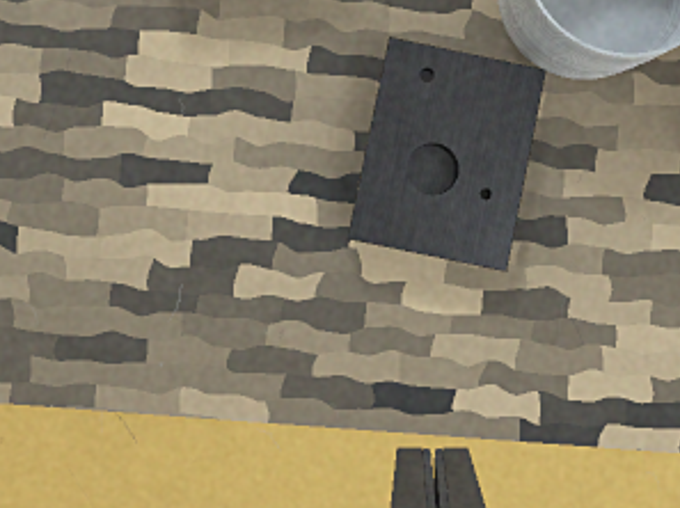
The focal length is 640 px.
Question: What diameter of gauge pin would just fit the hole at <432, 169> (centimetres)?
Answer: 2 centimeters.

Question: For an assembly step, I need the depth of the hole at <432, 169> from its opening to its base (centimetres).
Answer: 1 centimeter.

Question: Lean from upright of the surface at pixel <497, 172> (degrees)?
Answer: 90 degrees.

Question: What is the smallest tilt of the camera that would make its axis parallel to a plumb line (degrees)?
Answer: 4 degrees.

